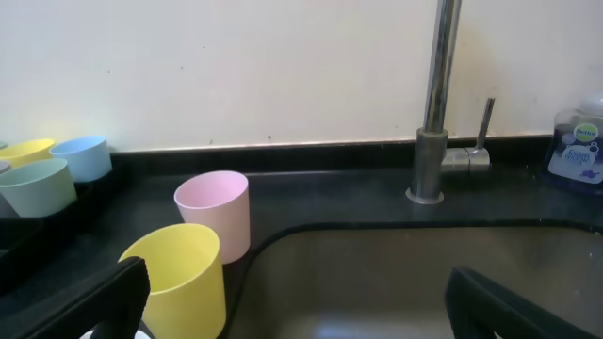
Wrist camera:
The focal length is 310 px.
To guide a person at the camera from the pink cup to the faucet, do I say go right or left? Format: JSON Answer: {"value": "right"}
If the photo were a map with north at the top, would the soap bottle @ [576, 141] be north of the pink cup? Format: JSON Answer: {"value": "yes"}
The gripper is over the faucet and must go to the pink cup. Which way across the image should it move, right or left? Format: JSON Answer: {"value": "left"}
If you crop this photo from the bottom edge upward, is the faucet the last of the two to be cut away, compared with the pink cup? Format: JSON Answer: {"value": "yes"}
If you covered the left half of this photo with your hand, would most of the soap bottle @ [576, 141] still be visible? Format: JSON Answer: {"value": "yes"}
